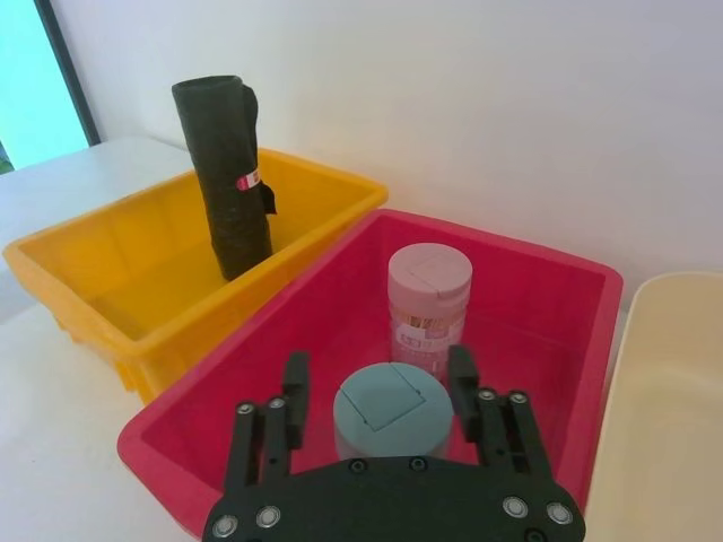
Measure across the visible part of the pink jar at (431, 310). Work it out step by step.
Actual size ≈ 4.4 cm
Opposite edges: (389, 305), (464, 314)
Size in pixels = √((464 − 389)² + (314 − 305)²) = 76 px
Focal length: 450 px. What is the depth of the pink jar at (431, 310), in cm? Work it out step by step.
Distance = focal length × actual size / size in pixels = 450 × 4.4 / 76 = 26.1 cm
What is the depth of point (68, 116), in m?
0.76
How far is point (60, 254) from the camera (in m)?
0.33
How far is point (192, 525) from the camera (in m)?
0.16
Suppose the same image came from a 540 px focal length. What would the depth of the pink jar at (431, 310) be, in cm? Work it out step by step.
Distance = focal length × actual size / size in pixels = 540 × 4.4 / 76 = 31.3 cm
